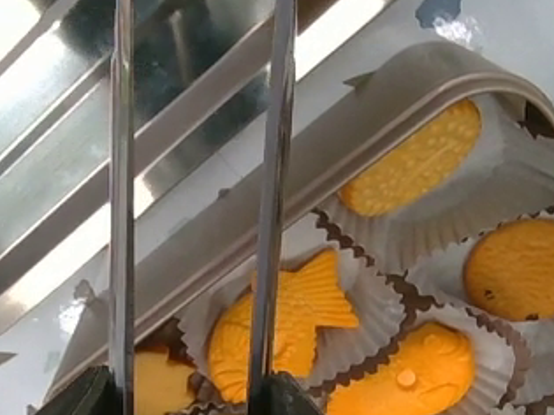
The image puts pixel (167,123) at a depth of 23.2 cm.
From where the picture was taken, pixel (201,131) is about 23.0 cm away.
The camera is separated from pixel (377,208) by 22.8 cm.
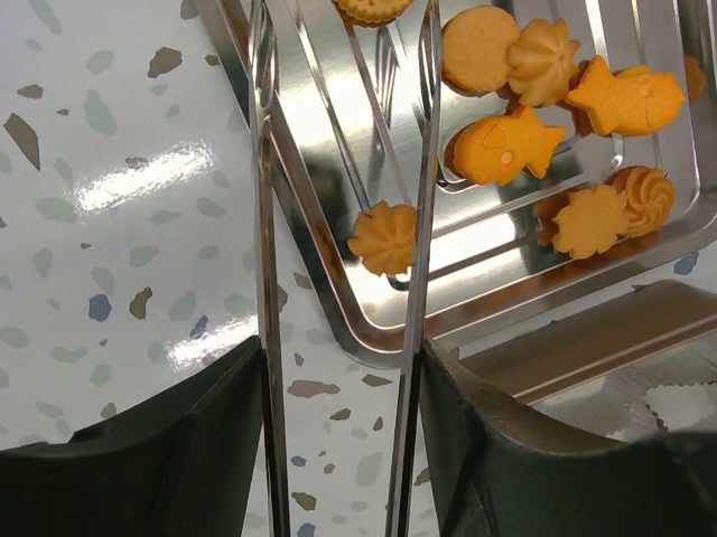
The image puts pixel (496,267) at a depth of 26.1 cm.
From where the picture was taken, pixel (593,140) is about 24.9 cm away.
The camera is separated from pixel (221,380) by 10.1 cm.
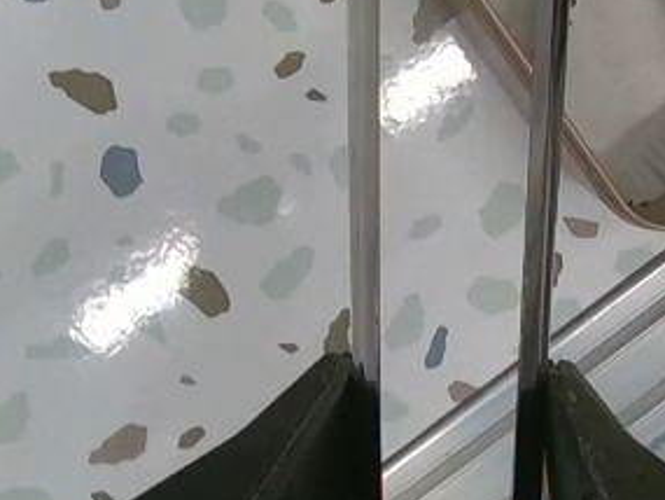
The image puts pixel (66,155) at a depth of 28.8 cm.
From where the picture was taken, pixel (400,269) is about 30.7 cm away.
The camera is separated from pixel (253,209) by 29.7 cm.
